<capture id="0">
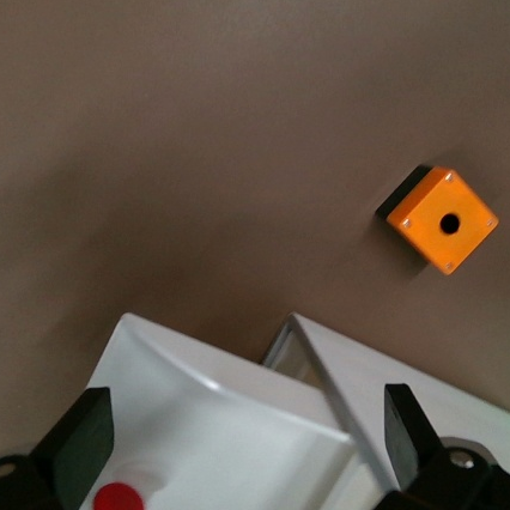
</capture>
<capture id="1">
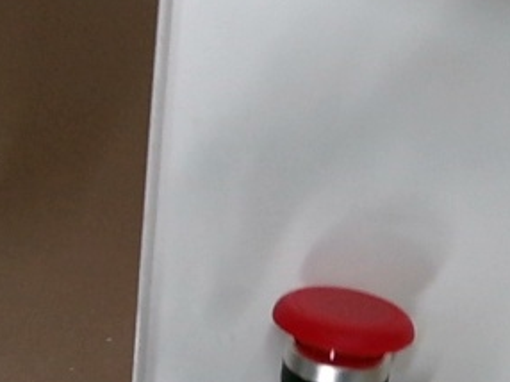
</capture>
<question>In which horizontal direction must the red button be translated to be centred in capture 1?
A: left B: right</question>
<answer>A</answer>
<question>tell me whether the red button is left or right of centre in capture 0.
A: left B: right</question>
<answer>A</answer>
